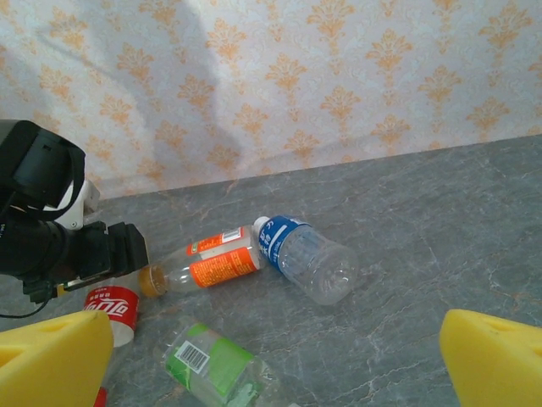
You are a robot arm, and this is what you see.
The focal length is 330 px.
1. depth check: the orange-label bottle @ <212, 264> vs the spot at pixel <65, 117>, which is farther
That's the spot at pixel <65, 117>.
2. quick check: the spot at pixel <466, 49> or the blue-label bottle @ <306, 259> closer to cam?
Pretty sure it's the blue-label bottle @ <306, 259>.
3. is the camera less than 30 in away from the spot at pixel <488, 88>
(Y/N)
Y
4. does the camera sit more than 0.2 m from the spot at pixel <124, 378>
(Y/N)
Y
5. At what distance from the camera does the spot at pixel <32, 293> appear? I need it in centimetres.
It's 35.2 cm away.
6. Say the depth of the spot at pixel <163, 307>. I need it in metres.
It's about 0.427 m away.
